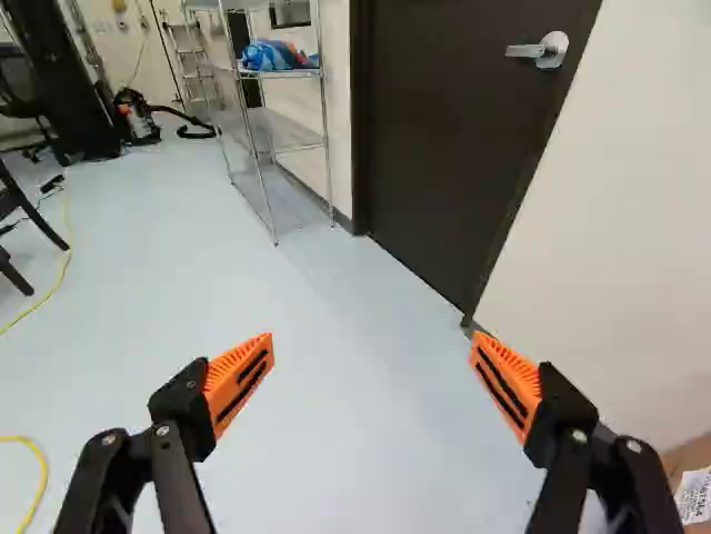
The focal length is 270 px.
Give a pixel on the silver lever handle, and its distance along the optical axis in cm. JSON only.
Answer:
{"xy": [538, 50], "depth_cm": 58.9}

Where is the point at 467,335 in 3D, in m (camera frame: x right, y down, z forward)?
(0.410, 0.222, 1.060)

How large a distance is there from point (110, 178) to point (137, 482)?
10.668ft

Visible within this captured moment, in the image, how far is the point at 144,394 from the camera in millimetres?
858

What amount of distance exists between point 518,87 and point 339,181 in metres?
0.990

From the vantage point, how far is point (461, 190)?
0.940 m

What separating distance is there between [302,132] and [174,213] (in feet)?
3.565

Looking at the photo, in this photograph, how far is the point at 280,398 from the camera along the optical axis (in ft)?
2.781

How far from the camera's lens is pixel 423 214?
3.748 feet

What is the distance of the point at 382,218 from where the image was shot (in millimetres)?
1420

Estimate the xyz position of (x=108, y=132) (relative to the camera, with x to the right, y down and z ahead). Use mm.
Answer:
(-2698, -1548, 2709)

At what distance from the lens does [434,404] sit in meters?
0.850

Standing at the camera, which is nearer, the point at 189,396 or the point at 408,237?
the point at 189,396

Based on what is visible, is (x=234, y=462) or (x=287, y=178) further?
(x=287, y=178)

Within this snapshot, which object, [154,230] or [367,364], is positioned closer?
[367,364]

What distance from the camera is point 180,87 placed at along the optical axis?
3593 millimetres

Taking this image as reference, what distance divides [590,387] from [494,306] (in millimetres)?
342

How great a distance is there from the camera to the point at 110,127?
8.926 ft
